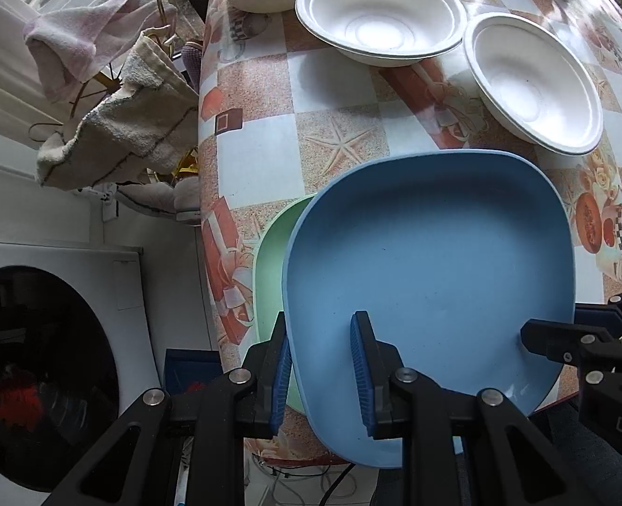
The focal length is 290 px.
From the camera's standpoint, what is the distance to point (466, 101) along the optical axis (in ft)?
0.581

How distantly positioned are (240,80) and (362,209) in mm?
164

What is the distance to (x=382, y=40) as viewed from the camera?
18.8 cm

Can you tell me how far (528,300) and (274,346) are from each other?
0.429 feet

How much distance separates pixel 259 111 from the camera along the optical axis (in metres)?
0.196

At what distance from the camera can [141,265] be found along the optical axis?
798 mm

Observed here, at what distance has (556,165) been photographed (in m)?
0.162

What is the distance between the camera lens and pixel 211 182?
202mm

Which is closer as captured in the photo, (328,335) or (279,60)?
(328,335)

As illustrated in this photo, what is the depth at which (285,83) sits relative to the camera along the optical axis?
0.196 meters

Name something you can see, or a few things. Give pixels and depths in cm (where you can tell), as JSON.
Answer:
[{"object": "washing machine", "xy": [33, 351]}, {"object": "green plate", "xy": [273, 276], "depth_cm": 16.8}, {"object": "table", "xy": [253, 152], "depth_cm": 19.5}]

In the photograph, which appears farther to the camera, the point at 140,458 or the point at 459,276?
the point at 459,276

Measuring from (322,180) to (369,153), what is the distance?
0.038 m

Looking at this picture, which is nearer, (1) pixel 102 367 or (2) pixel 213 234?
(2) pixel 213 234

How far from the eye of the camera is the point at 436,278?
0.410ft

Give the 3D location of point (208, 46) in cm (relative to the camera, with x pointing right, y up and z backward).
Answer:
(-10.2, 19.8, -21.5)

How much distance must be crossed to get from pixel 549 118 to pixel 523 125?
0.091 meters

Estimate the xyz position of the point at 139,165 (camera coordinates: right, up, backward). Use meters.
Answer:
(-0.251, 0.125, -0.353)
